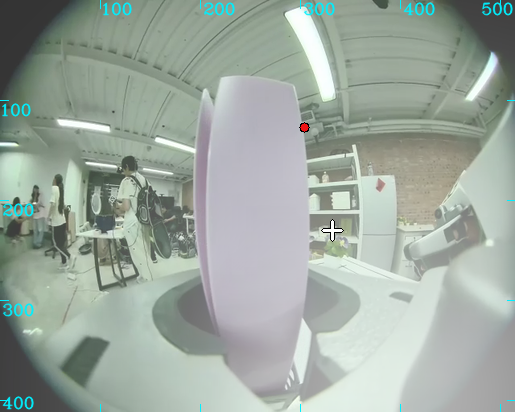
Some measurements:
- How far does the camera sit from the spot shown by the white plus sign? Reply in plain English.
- 1.81 m from the camera.
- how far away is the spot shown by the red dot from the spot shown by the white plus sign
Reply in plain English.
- Roughly 2.01 m.
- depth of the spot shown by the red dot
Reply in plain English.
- Its depth is about 2.09 m.
